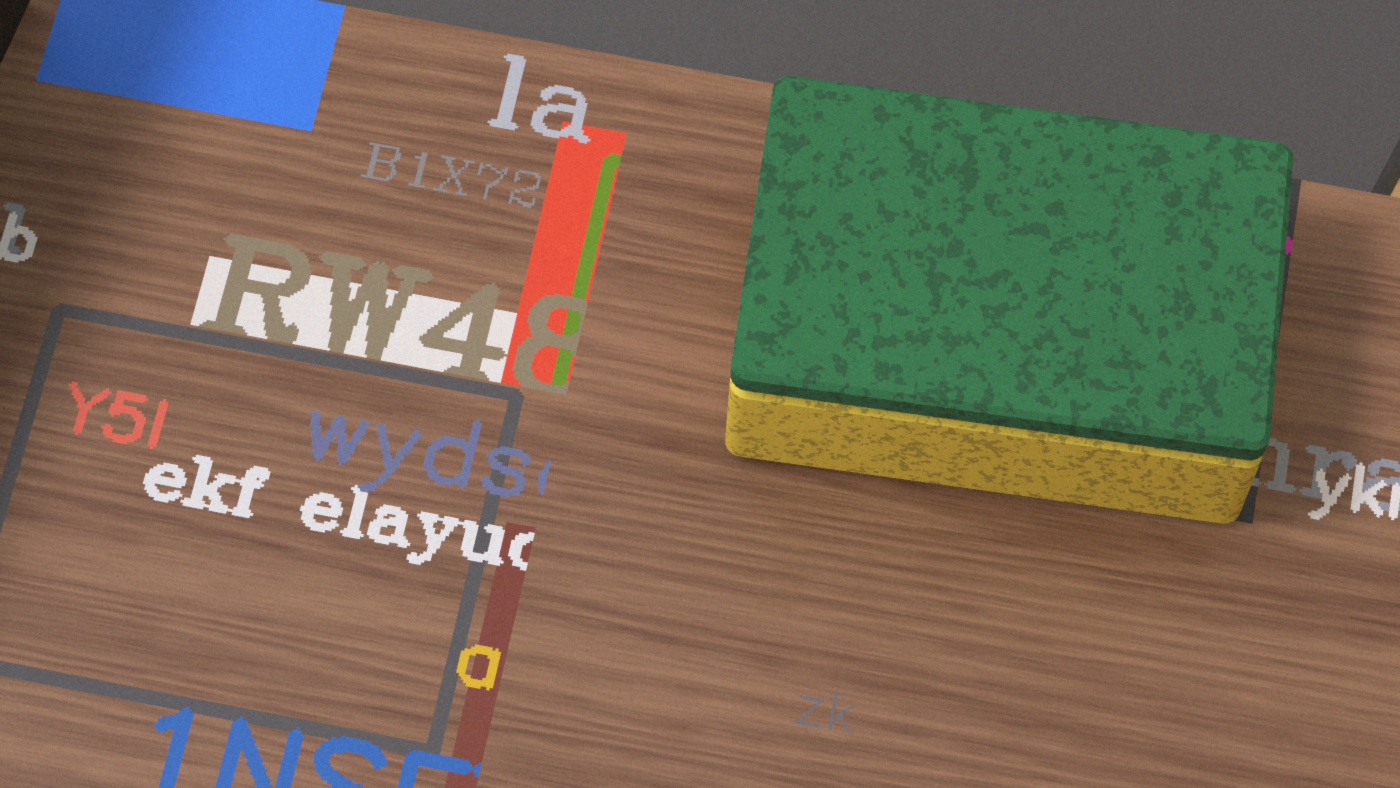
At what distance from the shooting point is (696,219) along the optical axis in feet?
2.069

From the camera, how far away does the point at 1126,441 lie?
23.00 inches

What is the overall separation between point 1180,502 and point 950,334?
4.9cm

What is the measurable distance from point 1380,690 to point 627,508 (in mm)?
125

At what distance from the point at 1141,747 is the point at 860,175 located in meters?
0.102

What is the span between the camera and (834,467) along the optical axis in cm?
60.9

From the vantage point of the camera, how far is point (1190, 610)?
0.603 metres

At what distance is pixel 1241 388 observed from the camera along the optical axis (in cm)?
58.4

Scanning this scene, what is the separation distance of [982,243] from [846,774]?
8.7 centimetres

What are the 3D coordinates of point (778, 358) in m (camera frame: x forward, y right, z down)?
(0.584, 0.012, -0.006)

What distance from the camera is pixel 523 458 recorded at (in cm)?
61.1

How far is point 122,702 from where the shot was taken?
592 millimetres

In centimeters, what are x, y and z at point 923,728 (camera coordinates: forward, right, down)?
(59.4, 3.6, 5.3)

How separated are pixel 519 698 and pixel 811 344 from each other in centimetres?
7.3

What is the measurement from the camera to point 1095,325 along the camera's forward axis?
588 mm

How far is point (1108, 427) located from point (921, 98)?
0.211 feet

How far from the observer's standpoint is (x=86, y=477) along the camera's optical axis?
1.994 feet

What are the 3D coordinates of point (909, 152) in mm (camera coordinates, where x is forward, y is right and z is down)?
(600, 34, -39)
